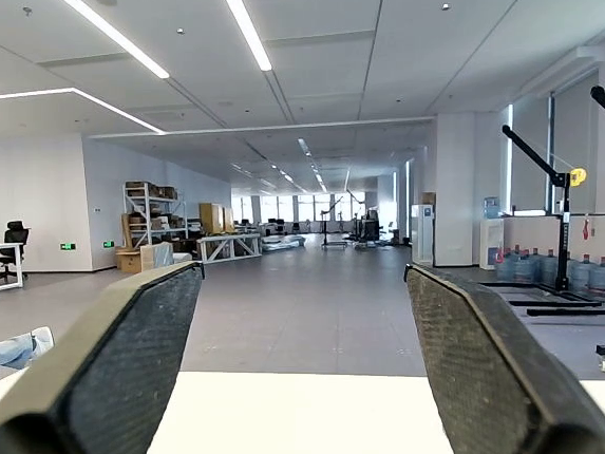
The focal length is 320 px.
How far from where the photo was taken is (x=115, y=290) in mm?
70

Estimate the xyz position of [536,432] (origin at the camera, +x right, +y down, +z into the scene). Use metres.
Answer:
(0.038, 0.033, 0.048)

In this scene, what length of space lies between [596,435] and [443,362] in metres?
0.033

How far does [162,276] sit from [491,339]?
0.073m

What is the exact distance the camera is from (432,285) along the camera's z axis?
82 millimetres

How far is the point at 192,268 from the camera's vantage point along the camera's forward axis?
0.095 m

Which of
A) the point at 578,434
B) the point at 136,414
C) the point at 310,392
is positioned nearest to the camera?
the point at 578,434

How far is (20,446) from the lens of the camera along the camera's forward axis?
50mm

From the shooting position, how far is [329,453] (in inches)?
12.38

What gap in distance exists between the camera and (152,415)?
0.074 metres

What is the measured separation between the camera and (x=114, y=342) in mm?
61

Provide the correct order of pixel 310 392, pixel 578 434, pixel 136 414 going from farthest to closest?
pixel 310 392 → pixel 136 414 → pixel 578 434

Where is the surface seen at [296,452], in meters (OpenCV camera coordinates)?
(-0.006, 0.231, 0.318)

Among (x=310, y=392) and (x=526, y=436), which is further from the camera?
(x=310, y=392)

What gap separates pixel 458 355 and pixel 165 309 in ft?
0.225

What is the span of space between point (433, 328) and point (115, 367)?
2.89 inches

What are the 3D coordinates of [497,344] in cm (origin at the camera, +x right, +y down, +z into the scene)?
(3.6, 2.2, 5.7)

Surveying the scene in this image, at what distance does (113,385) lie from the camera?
0.062 meters

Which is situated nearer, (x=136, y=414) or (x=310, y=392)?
(x=136, y=414)

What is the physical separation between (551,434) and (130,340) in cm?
7.7

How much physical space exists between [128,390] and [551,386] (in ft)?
0.258

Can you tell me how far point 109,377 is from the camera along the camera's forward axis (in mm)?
61

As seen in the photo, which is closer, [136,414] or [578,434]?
[578,434]
